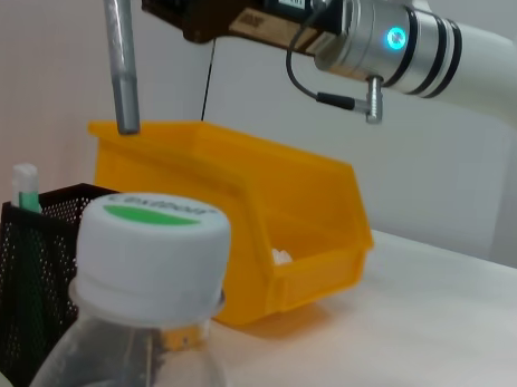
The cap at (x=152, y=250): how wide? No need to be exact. 3cm
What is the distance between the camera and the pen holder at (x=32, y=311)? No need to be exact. Around 36cm.
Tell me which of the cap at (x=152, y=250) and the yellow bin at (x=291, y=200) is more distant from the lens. Probably the yellow bin.
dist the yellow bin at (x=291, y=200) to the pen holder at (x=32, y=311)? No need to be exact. They're about 31cm apart.
